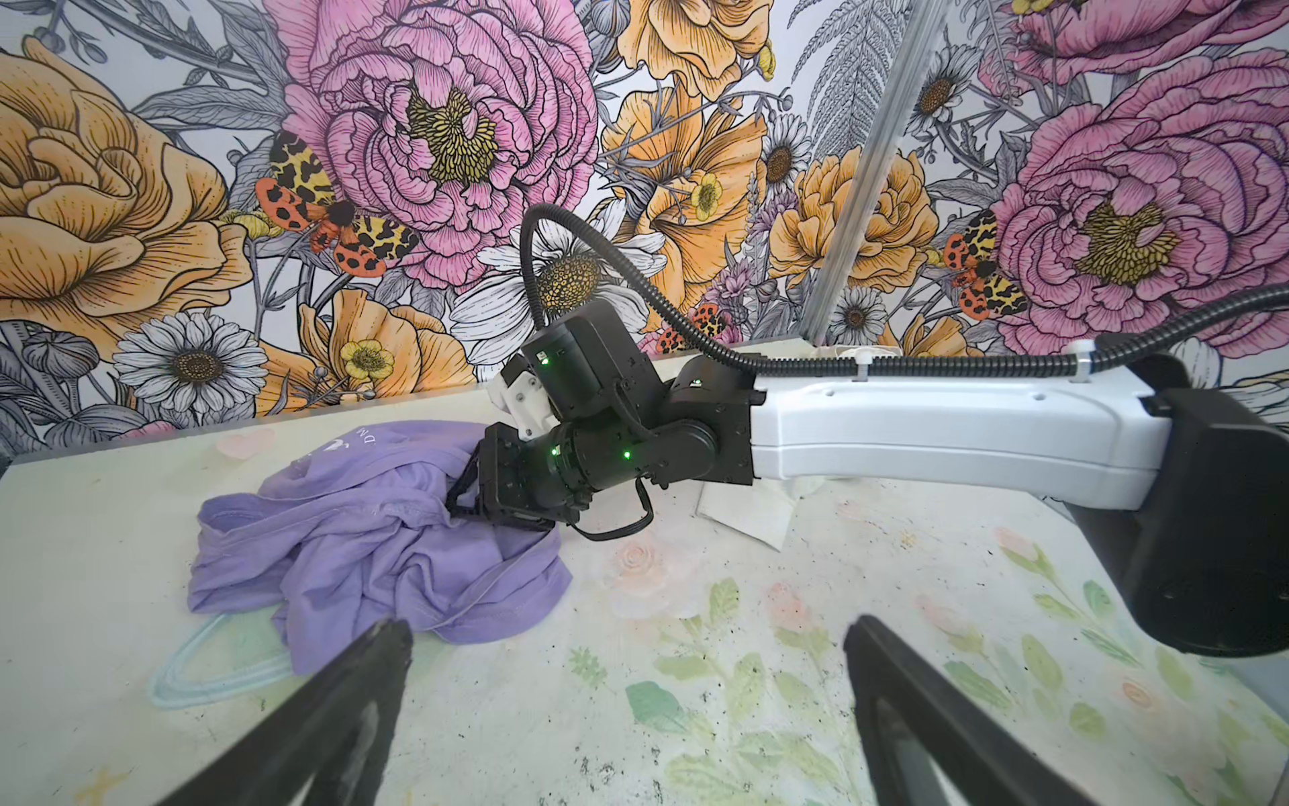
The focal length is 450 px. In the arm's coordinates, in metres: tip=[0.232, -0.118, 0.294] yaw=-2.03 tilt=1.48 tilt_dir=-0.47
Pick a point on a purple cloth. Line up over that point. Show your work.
Purple cloth: pixel (346, 541)
Going straight down, the gripper lands: below the image
Offset right in the image ≈ -0.193 m
Offset up in the image ≈ 0.195 m
Image right, in the arm's axes = (cos(yaw), sin(yaw)) = (cos(-2.03), sin(-2.03)) = (-0.443, -0.896)
Image up, in the arm's axes = (-sin(yaw), cos(yaw)) = (0.896, -0.443)
Move = offset right × image right + offset up × image up = -0.193 × (-0.443, -0.896) + 0.195 × (0.896, -0.443) = (0.260, 0.087) m
New position = tip + move = (0.232, -0.118) + (0.260, 0.087) = (0.492, -0.031) m
Distance to move = √(0.260² + 0.087²) = 0.274 m
Lined up before moving (within 0.02 m)? 0.274 ≥ 0.02, so no
